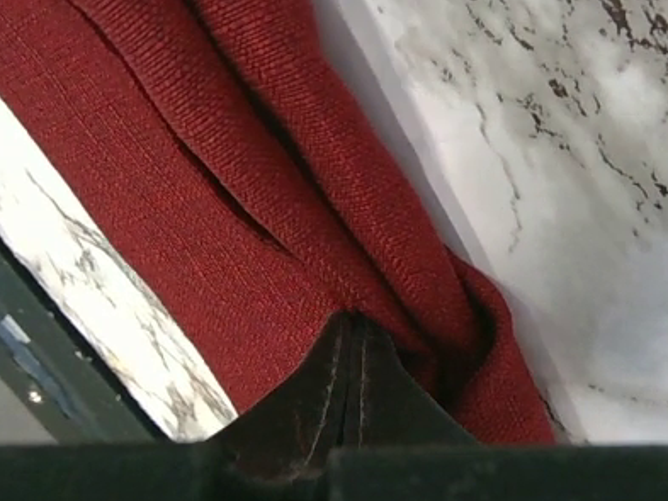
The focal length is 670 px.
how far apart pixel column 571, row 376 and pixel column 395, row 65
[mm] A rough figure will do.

roughly 70 mm

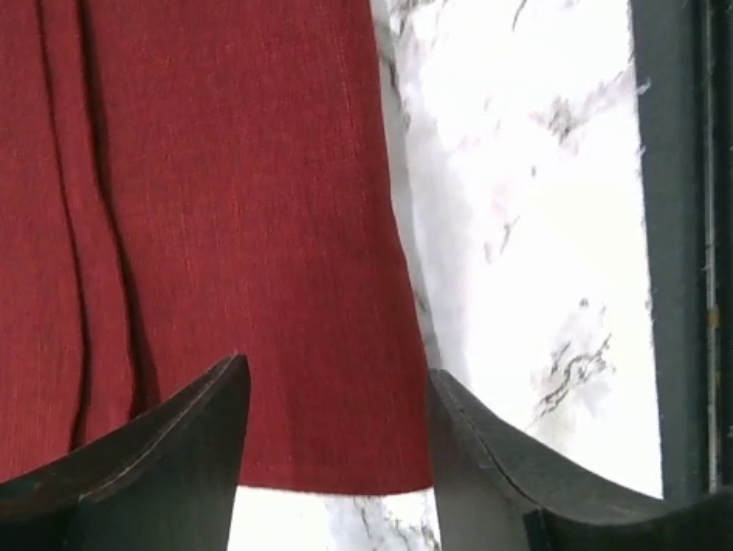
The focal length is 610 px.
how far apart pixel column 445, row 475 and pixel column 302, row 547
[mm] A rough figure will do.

roughly 102 mm

